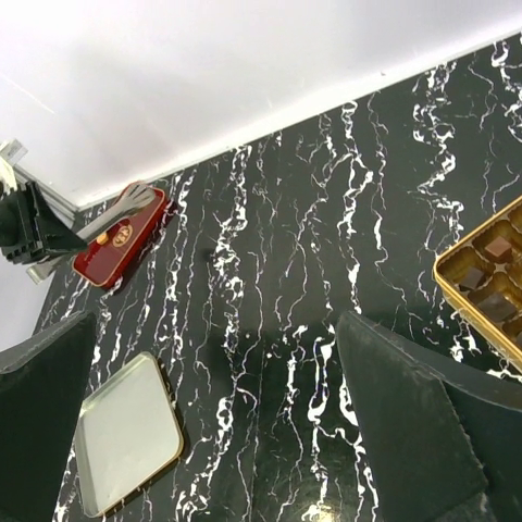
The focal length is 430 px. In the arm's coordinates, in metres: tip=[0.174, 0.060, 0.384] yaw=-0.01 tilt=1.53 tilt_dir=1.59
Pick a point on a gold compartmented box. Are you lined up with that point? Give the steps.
Gold compartmented box: at (482, 274)
Going straight down, the gripper lands at: (440, 487)
Error right in the image ≈ 0.104 m
Error up in the image ≈ 0.184 m
Image right, in the arm's axes = (cos(yaw), sin(yaw)) = (cos(-0.01), sin(-0.01)) = (1.000, -0.010)
Image up, in the arm's axes = (-sin(yaw), cos(yaw)) = (0.010, 1.000)
Move = error right * image right + error up * image up = 0.104 * (1.000, -0.010) + 0.184 * (0.010, 1.000) = (0.106, 0.183) m
New position = tip + move = (0.174, 0.060) + (0.106, 0.183) = (0.280, 0.243) m
Distance to move = sqrt(0.106^2 + 0.183^2) = 0.211 m
Lined up (within 0.02 m)? 0.211 >= 0.02, so no
